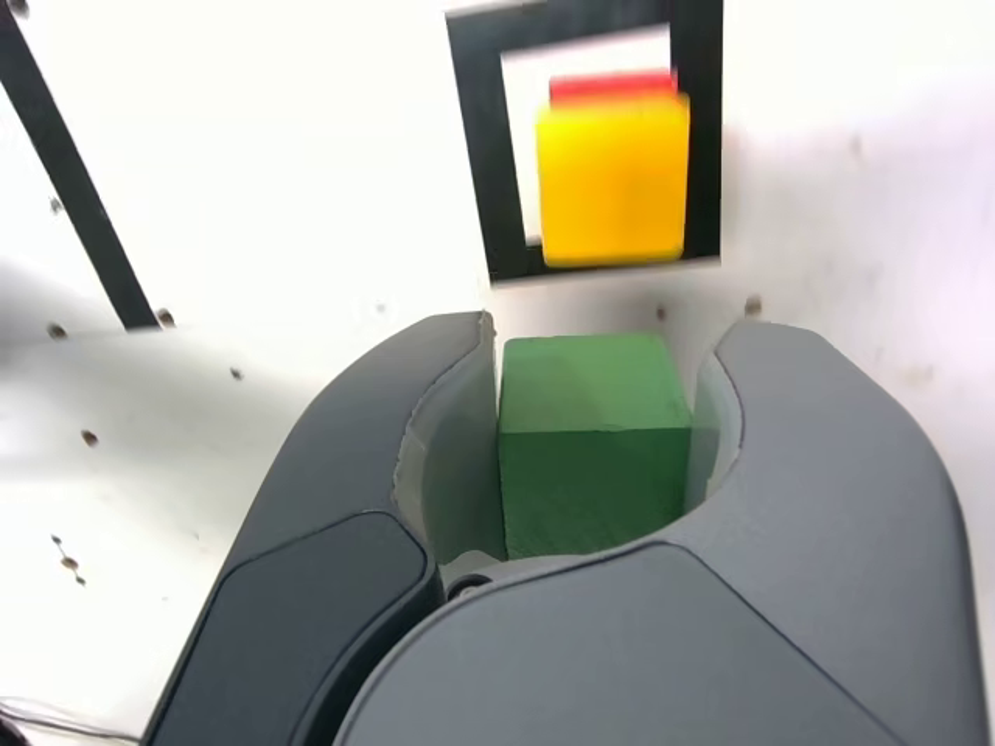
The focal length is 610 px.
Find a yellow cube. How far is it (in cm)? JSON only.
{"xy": [613, 159], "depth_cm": 16.9}
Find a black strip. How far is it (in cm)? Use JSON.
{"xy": [95, 240], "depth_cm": 28.2}
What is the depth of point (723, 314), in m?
0.26
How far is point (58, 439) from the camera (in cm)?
34.7
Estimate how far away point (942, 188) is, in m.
0.23
